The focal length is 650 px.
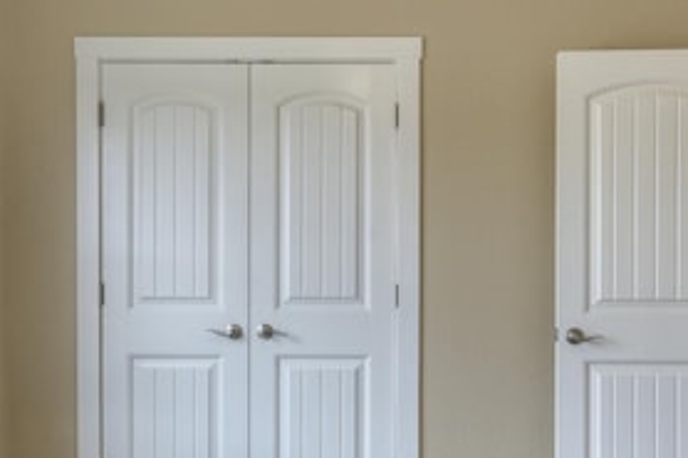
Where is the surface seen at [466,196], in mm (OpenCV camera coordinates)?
(496, -116, 2656)

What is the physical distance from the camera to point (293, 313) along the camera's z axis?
8.59 ft

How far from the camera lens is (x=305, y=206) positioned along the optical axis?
2.65 meters

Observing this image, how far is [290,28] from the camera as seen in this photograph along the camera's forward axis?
2727 millimetres

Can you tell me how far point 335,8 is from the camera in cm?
274

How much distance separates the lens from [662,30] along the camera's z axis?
106 inches

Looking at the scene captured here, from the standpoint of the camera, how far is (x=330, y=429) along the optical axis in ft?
8.48

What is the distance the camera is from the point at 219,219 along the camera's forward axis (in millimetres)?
2660

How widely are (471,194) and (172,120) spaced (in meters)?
1.24

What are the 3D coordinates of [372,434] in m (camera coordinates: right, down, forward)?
(0.12, 0.84, 2.57)

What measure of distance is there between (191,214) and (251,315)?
0.47m

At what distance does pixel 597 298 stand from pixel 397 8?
4.57ft

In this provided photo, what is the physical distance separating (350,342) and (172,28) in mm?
1451

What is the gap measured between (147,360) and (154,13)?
139 centimetres

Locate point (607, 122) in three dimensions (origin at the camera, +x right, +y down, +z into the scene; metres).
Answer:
(1.00, -0.39, 2.52)

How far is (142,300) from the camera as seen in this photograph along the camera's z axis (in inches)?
104

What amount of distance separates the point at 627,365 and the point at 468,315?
2.05ft

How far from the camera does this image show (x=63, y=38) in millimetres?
2742
